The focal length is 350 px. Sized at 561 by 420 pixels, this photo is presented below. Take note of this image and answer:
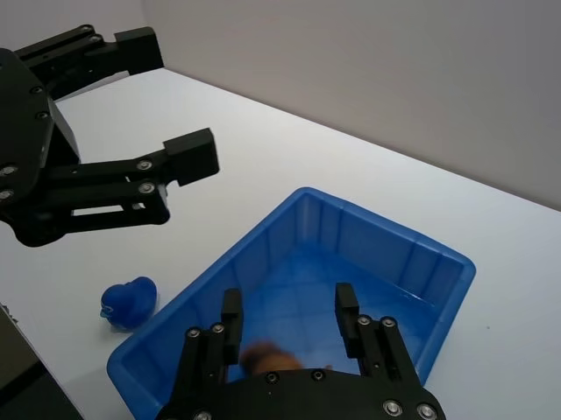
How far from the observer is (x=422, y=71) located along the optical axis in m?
0.453

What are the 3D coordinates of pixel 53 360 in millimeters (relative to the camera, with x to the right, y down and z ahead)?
(-203, 135, 308)

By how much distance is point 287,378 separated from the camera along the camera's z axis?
0.395ft

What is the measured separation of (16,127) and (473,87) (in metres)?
0.469

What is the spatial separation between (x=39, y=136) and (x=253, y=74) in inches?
22.66

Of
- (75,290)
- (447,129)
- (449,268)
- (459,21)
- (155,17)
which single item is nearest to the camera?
(449,268)

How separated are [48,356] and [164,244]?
0.153 metres

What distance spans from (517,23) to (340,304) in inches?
15.43

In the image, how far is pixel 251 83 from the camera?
664 millimetres

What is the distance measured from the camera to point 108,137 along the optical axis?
584mm

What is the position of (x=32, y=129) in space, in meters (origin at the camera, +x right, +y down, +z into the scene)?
(-0.088, -0.029, 0.123)

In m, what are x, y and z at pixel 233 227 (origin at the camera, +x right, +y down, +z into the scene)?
(-0.055, 0.021, 0.426)

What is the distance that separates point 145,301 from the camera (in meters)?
0.324

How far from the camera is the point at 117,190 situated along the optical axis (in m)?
0.120

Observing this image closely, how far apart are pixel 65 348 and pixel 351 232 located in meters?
0.292

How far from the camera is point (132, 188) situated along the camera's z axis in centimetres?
12.1

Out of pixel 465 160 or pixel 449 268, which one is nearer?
pixel 449 268

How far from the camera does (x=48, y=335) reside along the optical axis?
325 mm

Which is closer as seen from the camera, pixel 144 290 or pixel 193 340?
pixel 193 340

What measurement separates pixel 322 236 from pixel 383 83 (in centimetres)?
26.6

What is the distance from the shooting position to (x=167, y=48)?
77.2 cm

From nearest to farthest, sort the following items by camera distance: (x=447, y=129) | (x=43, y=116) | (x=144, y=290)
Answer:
(x=43, y=116) < (x=144, y=290) < (x=447, y=129)
